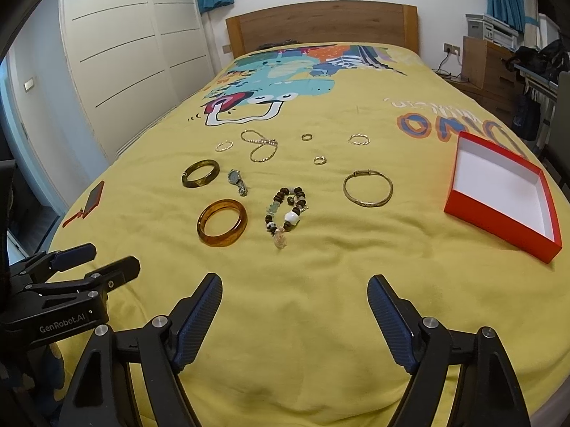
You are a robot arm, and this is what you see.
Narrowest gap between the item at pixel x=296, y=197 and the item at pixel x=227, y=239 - 2.6 centimetres
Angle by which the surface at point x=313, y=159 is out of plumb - 90°
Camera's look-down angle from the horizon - 46°
